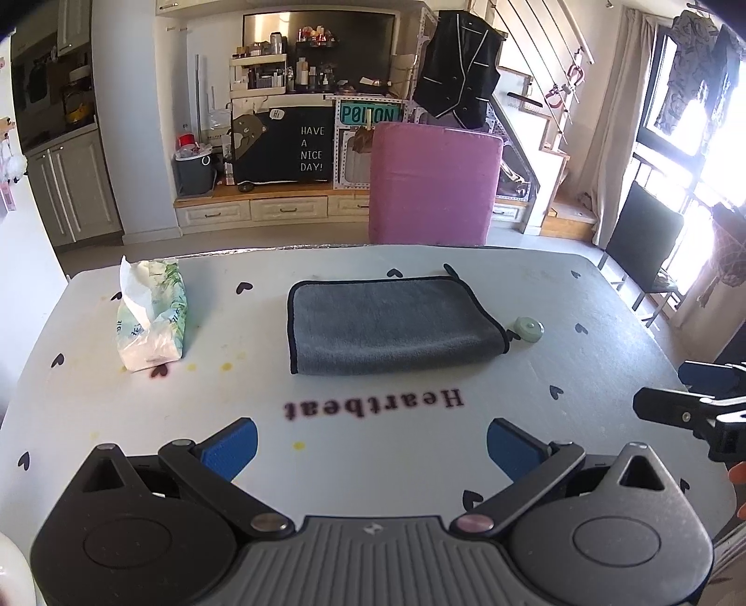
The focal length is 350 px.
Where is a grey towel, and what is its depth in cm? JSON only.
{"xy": [371, 327], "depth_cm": 48.3}
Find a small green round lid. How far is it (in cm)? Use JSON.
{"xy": [529, 329], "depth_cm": 50.7}
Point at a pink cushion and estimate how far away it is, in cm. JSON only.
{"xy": [433, 177], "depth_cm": 172.2}
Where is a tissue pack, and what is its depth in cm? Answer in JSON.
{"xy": [151, 316], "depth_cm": 38.8}
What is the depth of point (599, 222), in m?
2.305
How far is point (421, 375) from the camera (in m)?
0.445
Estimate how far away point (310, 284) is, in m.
0.532
